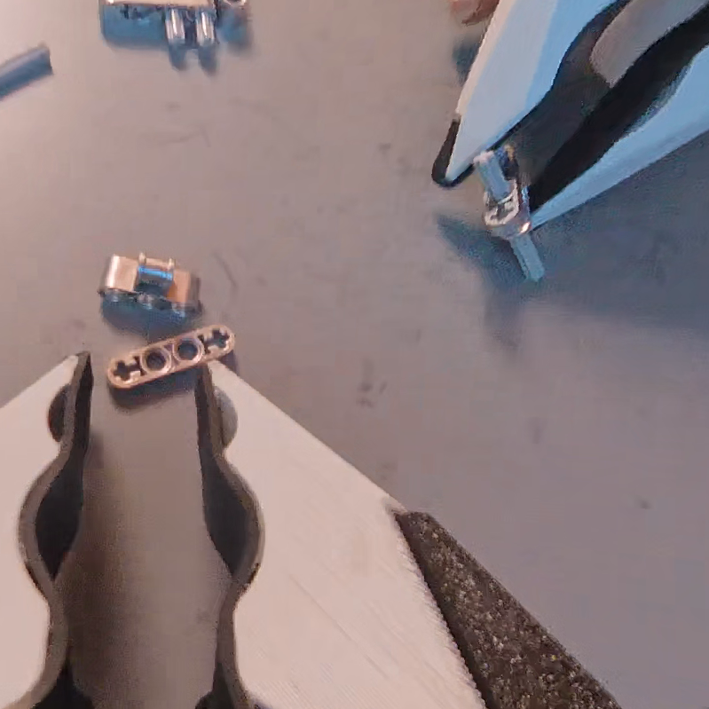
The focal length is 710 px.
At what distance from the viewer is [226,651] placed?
2.84 inches

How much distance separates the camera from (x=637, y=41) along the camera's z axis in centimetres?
22.4

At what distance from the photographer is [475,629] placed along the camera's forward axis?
8.2 cm

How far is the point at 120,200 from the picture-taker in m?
0.173

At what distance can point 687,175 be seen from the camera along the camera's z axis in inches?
9.76

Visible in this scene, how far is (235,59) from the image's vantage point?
0.203 m

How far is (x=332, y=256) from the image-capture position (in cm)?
19.1
